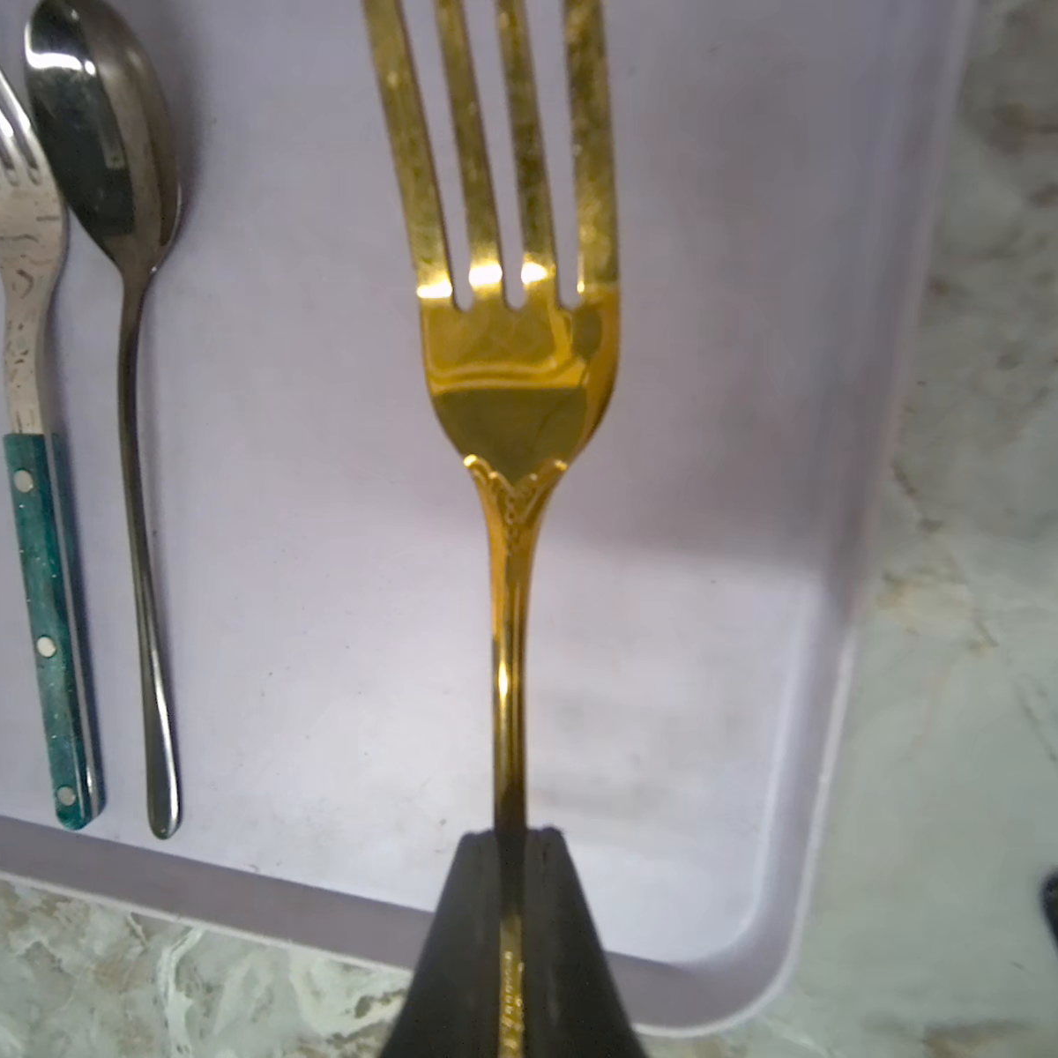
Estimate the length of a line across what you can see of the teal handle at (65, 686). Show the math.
Real size ≈ 11.3 cm
Endpoints: (30, 433), (85, 825)
Size in pixels = √((85 − 30)² + (825 − 433)²) = 396 px
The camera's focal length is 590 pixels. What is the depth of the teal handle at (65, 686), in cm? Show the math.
Depth = focal length × real size / size in pixels = 590 × 11.3 / 396 = 16.8 cm
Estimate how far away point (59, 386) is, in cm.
17.0
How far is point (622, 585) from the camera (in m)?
0.151
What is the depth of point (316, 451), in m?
0.160
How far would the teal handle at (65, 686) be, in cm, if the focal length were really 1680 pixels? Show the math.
Depth = focal length × real size / size in pixels = 1680 × 11.3 / 396 = 47.9 cm
